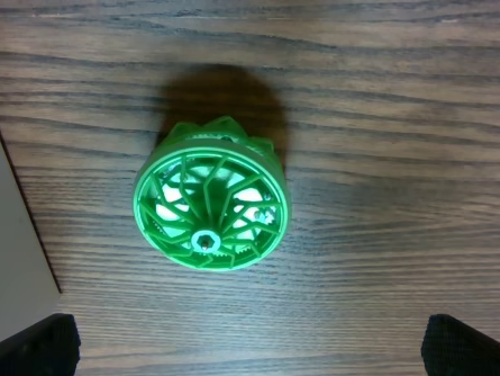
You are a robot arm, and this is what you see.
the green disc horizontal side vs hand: left
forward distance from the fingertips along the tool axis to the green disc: 2.9cm
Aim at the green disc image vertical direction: up
